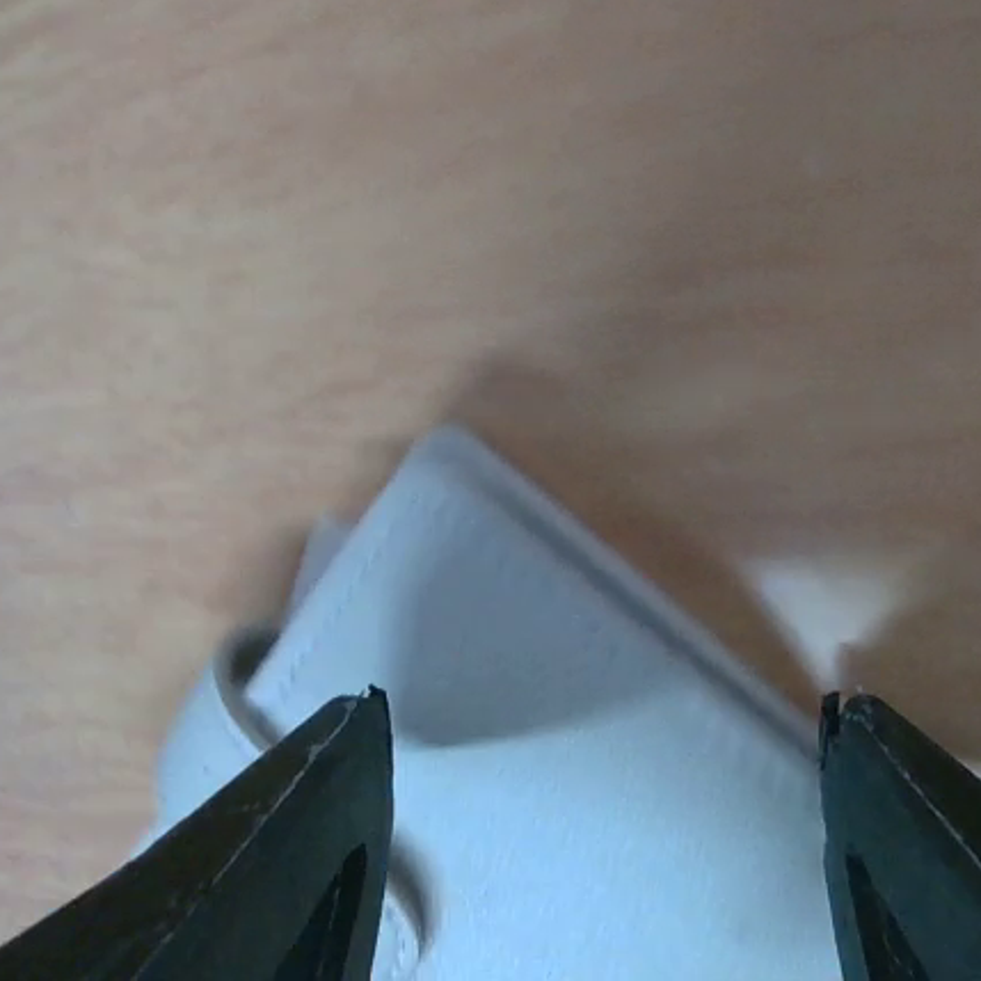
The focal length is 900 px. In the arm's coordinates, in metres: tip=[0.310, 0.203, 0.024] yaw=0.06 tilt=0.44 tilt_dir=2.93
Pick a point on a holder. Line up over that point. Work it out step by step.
Holder: at (563, 822)
Going straight down, the gripper lands at: (633, 703)
Offset right in the image ~ -0.007 m
Offset up in the image ~ -0.018 m
Image right, in the arm's axes = (cos(yaw), sin(yaw)) = (cos(0.06), sin(0.06)) = (0.998, 0.060)
Image up, in the arm's axes = (-sin(yaw), cos(yaw)) = (-0.060, 0.998)
Move = offset right * image right + offset up * image up = -0.007 * (0.998, 0.060) + (-0.018) * (-0.060, 0.998) = (-0.006, -0.018) m
Target = tip + move = (0.310, 0.203) + (-0.006, -0.018) = (0.304, 0.185) m
Distance to move = sqrt((-0.006)**2 + (-0.018)**2) = 0.019 m
Lined up already (within 0.02 m)? 0.019 < 0.02, so yes
